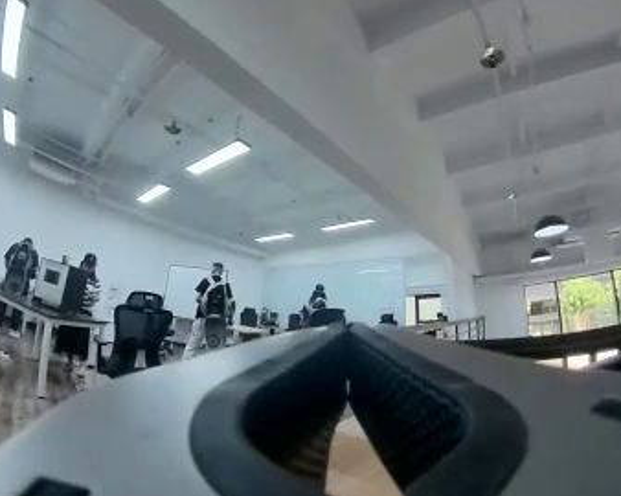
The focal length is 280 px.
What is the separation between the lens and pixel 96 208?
4.748 m

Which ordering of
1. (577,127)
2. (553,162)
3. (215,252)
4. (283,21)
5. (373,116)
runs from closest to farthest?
(283,21) → (373,116) → (577,127) → (553,162) → (215,252)

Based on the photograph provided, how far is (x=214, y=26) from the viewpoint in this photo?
963mm

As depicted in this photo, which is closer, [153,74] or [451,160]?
[153,74]

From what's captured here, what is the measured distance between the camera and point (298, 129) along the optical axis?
1565 mm

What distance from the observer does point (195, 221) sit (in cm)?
607.0

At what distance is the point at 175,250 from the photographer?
601.1 cm

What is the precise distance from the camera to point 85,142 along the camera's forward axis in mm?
3943

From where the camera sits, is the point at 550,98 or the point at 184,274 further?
the point at 184,274

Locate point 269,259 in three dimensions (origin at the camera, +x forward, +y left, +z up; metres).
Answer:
(7.131, 1.047, -0.313)

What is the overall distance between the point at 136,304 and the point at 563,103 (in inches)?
219.05

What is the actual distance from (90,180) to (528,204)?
9028mm

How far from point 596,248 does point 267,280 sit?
784.4 centimetres

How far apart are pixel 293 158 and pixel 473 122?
113.90 inches

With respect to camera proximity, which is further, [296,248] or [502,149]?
[296,248]

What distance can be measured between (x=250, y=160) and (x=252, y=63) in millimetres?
3467

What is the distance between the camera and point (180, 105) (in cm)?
325.5

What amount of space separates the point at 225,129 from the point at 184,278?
2698 millimetres

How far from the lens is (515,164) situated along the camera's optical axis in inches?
154.34

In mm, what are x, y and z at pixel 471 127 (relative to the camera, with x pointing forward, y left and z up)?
(3408, -2389, 1718)

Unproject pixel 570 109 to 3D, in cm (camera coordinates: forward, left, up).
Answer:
(263.5, -376.2, 182.6)

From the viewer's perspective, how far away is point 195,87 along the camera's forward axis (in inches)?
114.85

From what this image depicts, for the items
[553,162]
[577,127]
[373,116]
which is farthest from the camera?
[553,162]
